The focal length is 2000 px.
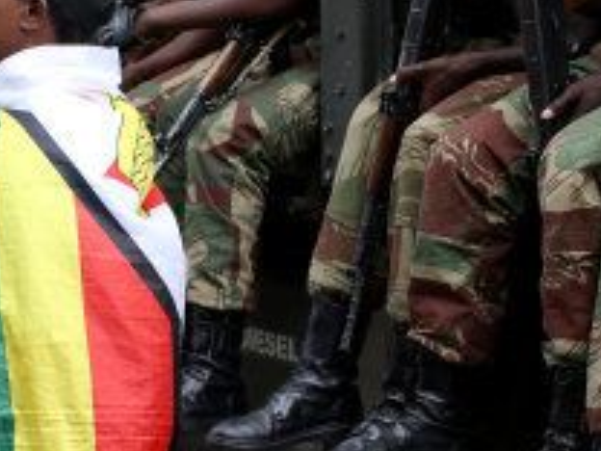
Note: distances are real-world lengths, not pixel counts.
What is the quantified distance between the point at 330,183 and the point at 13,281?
5.13ft

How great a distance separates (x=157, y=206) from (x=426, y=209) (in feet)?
2.79

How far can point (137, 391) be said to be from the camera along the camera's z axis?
244 centimetres

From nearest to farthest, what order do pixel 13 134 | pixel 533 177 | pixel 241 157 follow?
pixel 13 134, pixel 533 177, pixel 241 157

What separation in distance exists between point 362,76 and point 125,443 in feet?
4.82

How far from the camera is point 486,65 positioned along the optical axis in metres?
3.57

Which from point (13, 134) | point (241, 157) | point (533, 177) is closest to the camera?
point (13, 134)

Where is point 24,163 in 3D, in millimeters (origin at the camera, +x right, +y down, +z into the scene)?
(-333, -75, 2400)

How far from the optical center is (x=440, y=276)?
3260 mm

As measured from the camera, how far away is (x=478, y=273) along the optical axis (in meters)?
3.25

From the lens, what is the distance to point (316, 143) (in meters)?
3.95

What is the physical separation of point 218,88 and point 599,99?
43.3 inches

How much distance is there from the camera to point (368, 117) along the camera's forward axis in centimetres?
362

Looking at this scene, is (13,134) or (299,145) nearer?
(13,134)

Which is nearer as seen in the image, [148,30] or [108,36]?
[108,36]

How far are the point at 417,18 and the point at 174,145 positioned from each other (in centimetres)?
72

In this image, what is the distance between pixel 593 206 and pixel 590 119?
167 millimetres

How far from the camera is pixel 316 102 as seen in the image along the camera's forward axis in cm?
395

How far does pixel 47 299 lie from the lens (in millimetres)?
2353

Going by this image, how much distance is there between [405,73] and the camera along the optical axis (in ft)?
11.7

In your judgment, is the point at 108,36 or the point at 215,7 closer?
the point at 108,36

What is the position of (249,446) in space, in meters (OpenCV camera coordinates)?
(-0.09, 0.40, 3.61)

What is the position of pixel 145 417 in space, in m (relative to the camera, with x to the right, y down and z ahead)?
(-0.19, 0.24, 2.45)
